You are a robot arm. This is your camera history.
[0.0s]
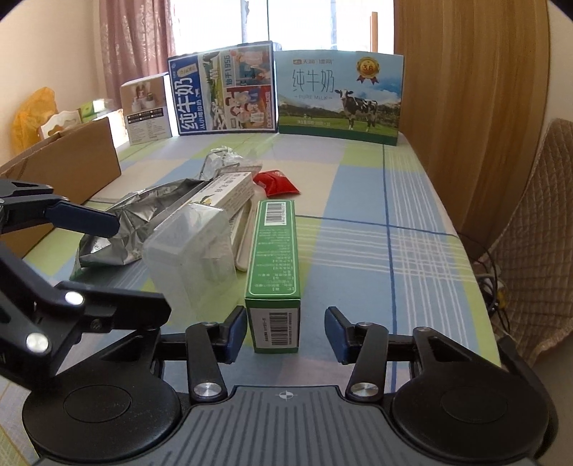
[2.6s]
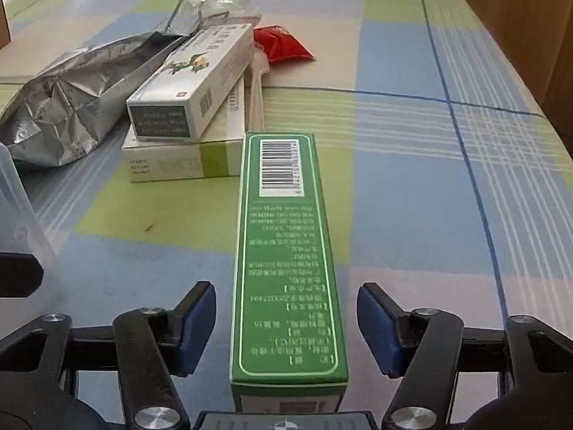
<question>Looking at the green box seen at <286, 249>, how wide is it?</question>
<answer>2.6 cm</answer>
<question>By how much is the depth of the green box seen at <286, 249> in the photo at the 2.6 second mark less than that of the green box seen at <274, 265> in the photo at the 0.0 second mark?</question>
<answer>3.2 cm</answer>
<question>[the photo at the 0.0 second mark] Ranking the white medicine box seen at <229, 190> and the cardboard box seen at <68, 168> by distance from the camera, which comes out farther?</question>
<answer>the cardboard box</answer>
